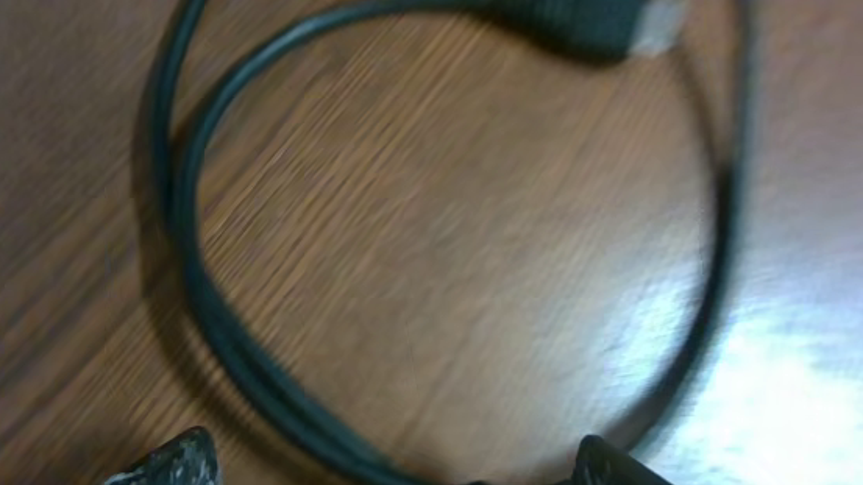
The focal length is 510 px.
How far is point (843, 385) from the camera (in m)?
0.137
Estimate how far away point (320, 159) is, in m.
0.142
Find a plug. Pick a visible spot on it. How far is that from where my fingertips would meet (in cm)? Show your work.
Where the fingertips would meet: pixel (400, 459), depth ≈ 9.5 cm
Plug: pixel (600, 30), depth ≈ 15.6 cm
Ahead = object depth - fingertip depth = 15.6 - 9.5 = 6.1 cm
Right of the fingertips ≈ 6.1 cm
Down from the fingertips ≈ -11.1 cm
Distance = sqrt(ahead^2 + right^2 + down^2) = sqrt(6.1^2 + 6.1^2 + (-11.1)^2) = 14.1 cm
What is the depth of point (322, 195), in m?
0.139
